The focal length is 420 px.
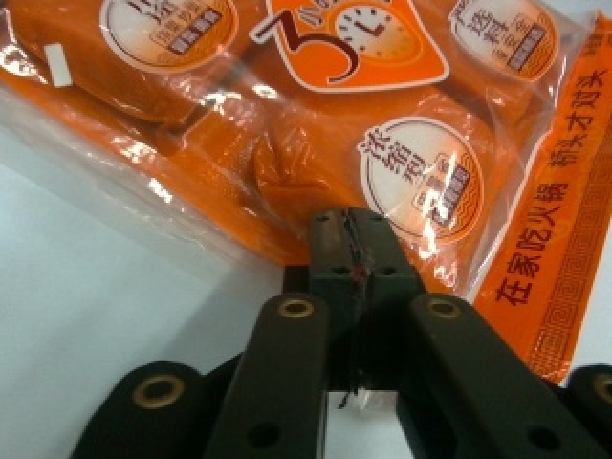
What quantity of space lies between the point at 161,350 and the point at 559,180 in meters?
0.123

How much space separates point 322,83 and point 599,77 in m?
0.100

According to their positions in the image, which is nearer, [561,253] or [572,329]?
[572,329]

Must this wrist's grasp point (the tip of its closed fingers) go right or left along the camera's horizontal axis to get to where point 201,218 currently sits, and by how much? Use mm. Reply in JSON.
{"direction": "left", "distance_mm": 39}

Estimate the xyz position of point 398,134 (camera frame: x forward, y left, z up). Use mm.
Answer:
(109, -24, 25)

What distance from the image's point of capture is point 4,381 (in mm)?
94

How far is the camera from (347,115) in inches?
4.25

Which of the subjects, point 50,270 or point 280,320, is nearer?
point 280,320

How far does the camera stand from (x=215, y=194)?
0.108 m

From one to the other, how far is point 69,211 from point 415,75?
101 millimetres

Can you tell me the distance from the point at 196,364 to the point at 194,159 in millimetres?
52

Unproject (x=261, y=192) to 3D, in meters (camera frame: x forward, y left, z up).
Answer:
(0.097, 0.010, 0.009)

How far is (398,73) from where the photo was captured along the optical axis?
115mm

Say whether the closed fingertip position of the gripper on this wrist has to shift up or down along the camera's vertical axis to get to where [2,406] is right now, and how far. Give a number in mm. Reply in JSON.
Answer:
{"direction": "down", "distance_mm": 32}

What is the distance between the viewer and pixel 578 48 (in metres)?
0.145

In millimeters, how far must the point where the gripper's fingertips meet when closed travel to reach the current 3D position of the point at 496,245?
45

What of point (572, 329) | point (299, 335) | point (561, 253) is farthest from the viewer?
point (561, 253)

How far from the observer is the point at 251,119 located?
10.0cm

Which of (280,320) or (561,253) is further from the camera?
(561,253)

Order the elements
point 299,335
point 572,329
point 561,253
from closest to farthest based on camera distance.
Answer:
point 299,335
point 572,329
point 561,253

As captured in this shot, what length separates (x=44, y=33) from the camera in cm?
10.6

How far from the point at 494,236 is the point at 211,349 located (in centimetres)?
8.3

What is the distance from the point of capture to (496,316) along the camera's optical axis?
0.101 metres

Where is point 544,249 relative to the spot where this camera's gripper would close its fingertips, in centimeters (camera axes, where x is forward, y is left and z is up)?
(0.3, -5.7, 0.2)

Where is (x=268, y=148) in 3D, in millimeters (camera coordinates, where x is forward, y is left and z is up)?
(99, 9, 19)

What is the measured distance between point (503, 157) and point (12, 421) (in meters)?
0.141

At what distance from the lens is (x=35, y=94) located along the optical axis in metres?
0.110
